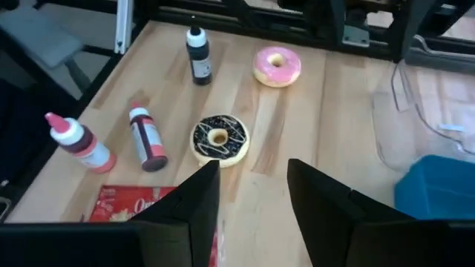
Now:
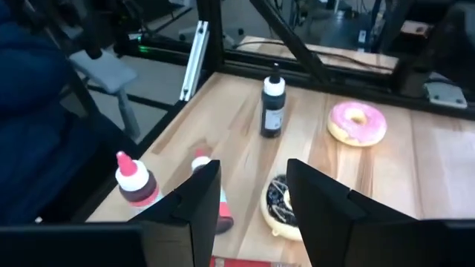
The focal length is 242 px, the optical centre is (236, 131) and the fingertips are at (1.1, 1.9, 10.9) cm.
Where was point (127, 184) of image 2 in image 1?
[64, 139]
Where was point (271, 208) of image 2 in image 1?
[196, 145]
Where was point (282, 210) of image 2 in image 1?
[205, 146]
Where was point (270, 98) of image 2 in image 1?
[194, 49]
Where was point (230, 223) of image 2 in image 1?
[165, 160]
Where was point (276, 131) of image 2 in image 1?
[205, 78]
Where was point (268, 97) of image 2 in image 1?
[192, 49]
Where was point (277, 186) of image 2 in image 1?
[202, 127]
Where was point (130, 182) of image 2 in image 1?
[66, 137]
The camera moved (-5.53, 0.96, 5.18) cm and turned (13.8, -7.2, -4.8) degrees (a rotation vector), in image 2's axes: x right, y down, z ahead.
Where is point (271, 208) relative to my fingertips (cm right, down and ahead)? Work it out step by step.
In image 1: (196, 145)
Lens distortion: small
Without the rotation = (196, 145) rotated by (-13.8, 7.2, 4.8) degrees = (222, 203)
Shift in x = 222 − 271 = -49 px
Pixels from centre = 222 − 236 = -14 px
Depth = (focal length × move right − pixels from centre × move ahead) ÷ shift = (242 × (-5.53) − (-14) × 5.18) ÷ (-49) = (-1338.26 − (-72.52)) ÷ (-49) = -1265.74 ÷ (-49) = 25.8 cm
Right of the camera = (x − centre x) × depth ÷ focal length = (271 − 236) × 25.8 ÷ 242 = 3.7 cm
Down from the camera = (y − centre y) × depth ÷ focal length = (208 − 131) × 25.8 ÷ 242 = 8.2 cm
Offset = (right, down, depth) − fingertips = (3.7, 8.2, 25.8) − (1.1, 1.9, 10.9) = (2.6, 6.3, 14.9) cm
Would the fingertips close on that exact spot? no
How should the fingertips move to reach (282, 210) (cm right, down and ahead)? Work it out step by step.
In image 1: (205, 146)
Lens distortion: small
Without the rotation = (205, 146) rotated by (-13.8, 7.2, 4.8) degrees = (231, 205)
Shift in x = 231 − 282 = -51 px
Pixels from centre = 231 − 236 = -5 px
Depth = (focal length × move right − pixels from centre × move ahead) ÷ shift = (242 × (-5.53) − (-5) × 5.18) ÷ (-51) = (-1338.26 − (-25.9)) ÷ (-51) = -1312.36 ÷ (-51) = 25.7 cm
Right of the camera = (x − centre x) × depth ÷ focal length = (282 − 236) × 25.7 ÷ 242 = 4.9 cm
Down from the camera = (y − centre y) × depth ÷ focal length = (210 − 131) × 25.7 ÷ 242 = 8.4 cm
Offset = (right, down, depth) − fingertips = (4.9, 8.4, 25.7) − (1.1, 1.9, 10.9) = (3.8, 6.5, 14.8) cm
Would the fingertips close on that exact spot? no
